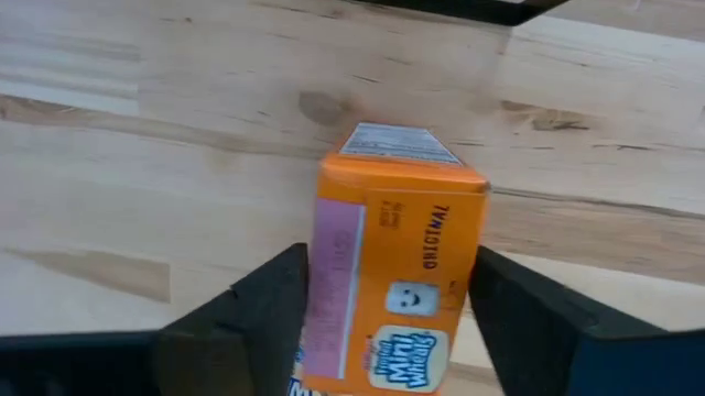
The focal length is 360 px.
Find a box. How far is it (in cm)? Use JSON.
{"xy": [402, 264], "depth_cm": 9.0}
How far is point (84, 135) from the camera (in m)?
0.213
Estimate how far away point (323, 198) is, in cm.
8.7
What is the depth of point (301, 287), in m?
0.087
